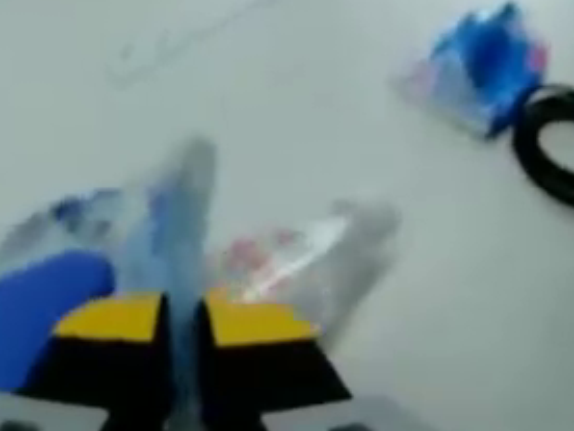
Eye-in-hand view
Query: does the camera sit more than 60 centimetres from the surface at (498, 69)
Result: No.
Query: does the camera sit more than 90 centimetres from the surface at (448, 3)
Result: No.
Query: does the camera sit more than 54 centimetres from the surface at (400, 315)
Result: No.
